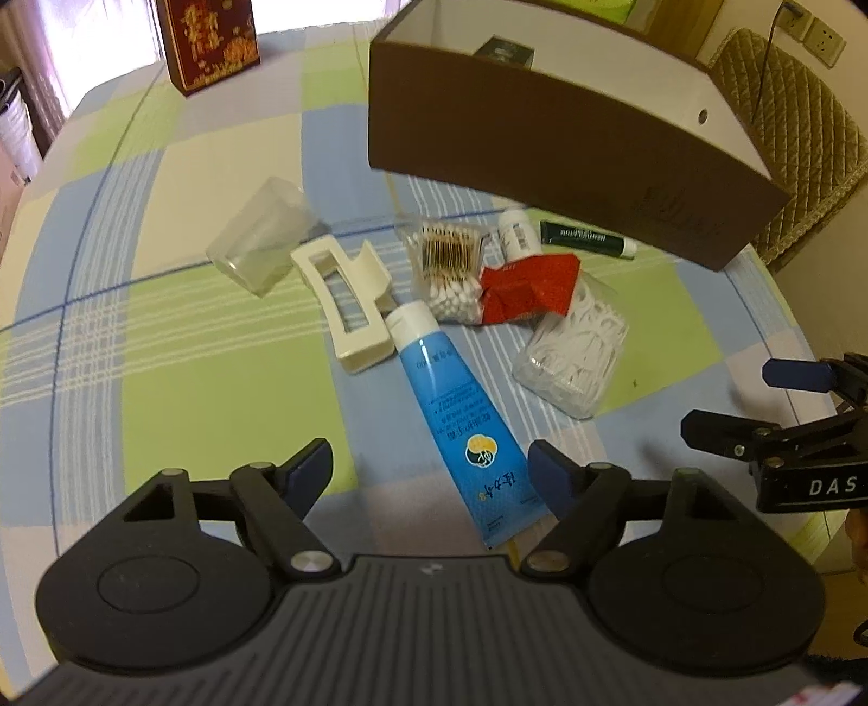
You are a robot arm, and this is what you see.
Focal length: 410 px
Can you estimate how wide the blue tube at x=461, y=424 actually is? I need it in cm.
Probably around 3.8 centimeters.
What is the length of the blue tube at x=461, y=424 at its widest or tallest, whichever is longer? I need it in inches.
It comes to about 4.7 inches.
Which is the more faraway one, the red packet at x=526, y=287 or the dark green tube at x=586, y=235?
The dark green tube is deeper.
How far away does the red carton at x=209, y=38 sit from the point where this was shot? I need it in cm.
Close to 29.6 centimeters.
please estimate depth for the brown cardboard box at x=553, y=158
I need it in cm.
26.2 centimeters from the camera.
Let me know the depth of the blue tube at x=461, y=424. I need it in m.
Roughly 0.210 meters from the viewpoint.
